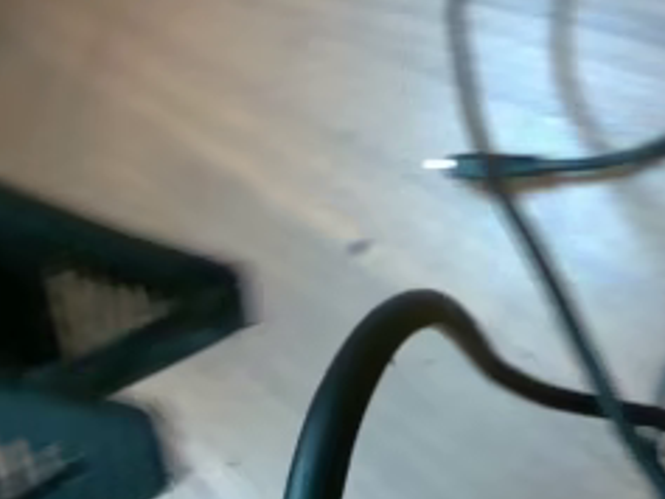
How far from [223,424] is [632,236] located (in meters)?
0.243

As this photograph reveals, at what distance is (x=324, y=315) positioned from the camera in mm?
475

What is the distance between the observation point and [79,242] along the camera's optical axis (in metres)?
0.205

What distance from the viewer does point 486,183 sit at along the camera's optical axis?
432 millimetres

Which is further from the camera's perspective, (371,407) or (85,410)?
(371,407)

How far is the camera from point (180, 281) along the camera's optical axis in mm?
206

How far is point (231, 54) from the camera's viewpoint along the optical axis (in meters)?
0.573

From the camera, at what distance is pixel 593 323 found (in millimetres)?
384

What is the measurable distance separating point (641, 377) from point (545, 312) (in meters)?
0.050

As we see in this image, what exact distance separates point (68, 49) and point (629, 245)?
1.577ft

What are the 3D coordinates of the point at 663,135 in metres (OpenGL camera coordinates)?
(0.138, 0.047, -0.384)

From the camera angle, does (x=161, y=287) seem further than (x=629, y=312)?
No

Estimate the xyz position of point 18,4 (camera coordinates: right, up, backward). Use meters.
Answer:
(-0.270, 0.211, -0.769)

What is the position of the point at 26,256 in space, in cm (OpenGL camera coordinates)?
(-7.1, -0.2, -20.9)

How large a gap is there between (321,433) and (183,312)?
0.401 ft

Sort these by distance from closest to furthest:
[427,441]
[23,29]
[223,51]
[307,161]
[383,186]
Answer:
[427,441], [383,186], [307,161], [223,51], [23,29]

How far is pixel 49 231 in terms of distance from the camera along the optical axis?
0.206 meters

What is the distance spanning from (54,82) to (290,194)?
288 mm

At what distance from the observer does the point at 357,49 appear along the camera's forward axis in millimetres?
506

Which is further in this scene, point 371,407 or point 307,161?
point 307,161

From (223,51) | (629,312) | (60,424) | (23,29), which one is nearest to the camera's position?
(60,424)

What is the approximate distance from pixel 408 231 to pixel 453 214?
0.026 meters

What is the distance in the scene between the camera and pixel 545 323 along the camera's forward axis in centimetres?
39.7
